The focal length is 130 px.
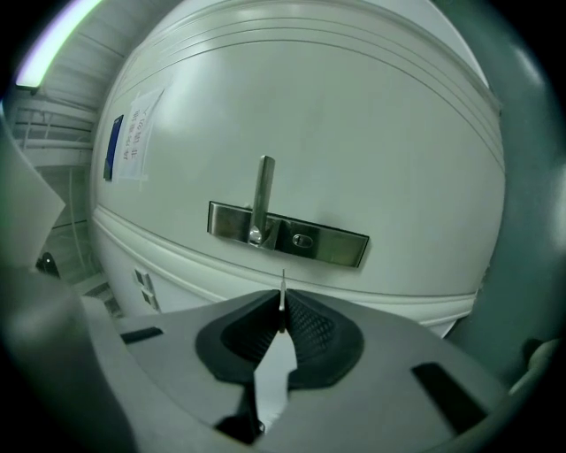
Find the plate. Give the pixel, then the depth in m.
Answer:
[336,244], 0.243 m

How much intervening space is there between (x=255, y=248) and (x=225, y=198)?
0.12 m

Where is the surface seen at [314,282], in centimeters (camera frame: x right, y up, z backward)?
(6.6, -12.7, -27.3)

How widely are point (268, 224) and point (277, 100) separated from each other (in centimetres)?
24.8

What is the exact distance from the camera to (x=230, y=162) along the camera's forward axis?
242 millimetres

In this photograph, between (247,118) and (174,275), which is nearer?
(247,118)

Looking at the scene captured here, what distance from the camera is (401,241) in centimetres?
23.2

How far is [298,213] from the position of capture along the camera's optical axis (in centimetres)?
24.7

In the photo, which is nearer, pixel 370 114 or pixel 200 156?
pixel 370 114

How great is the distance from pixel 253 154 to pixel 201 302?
42.4 cm

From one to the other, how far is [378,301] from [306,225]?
0.890 ft

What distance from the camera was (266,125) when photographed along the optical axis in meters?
0.22

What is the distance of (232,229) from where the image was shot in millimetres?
260

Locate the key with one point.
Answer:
(282, 289)

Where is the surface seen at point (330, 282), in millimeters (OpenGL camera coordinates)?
(101, -127, -269)

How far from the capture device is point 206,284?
0.29 m

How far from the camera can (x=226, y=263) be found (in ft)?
0.95

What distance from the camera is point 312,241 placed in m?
0.25
